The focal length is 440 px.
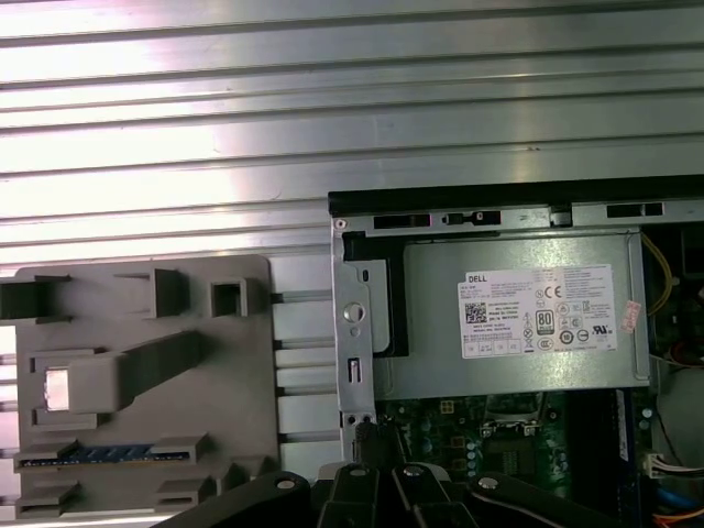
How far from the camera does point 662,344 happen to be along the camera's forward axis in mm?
344

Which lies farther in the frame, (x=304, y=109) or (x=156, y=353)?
(x=304, y=109)

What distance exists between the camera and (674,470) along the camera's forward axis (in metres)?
0.316

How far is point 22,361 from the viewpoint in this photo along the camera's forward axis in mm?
366

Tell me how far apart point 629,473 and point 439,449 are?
14.3 centimetres

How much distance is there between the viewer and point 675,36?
38.1 cm

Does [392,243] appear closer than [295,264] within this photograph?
Yes

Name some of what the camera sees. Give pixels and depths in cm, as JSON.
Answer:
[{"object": "cpu", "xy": [55, 387], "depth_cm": 35.3}]

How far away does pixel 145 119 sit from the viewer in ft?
1.253

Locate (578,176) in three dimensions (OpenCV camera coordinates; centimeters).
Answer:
(19.7, -8.1, 37.8)

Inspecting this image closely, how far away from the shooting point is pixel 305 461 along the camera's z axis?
0.368 meters

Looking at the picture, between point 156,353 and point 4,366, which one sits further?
point 4,366

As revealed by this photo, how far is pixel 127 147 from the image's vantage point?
381 mm

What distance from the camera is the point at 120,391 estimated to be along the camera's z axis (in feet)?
0.754

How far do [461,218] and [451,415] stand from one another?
0.673 feet

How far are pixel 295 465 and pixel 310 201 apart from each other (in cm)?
22.6

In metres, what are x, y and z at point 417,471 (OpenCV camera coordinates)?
(0.017, 0.053, 0.114)

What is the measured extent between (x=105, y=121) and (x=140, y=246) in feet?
0.383
